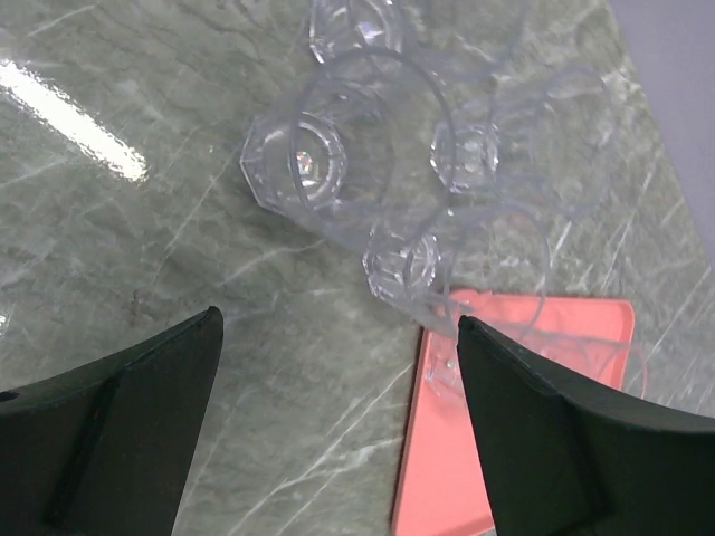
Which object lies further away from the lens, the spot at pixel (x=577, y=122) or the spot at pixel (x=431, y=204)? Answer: The spot at pixel (x=577, y=122)
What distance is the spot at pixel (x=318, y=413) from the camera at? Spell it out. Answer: Twelve inches
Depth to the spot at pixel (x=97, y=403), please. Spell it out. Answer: Three inches
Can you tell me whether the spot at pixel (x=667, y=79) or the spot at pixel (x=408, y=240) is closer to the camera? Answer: The spot at pixel (x=408, y=240)
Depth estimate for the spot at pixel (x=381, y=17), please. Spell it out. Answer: Eleven inches
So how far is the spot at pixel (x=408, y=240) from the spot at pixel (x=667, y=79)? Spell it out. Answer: Thirteen inches
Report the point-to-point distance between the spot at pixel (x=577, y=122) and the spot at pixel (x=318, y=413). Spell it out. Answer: Thirteen inches
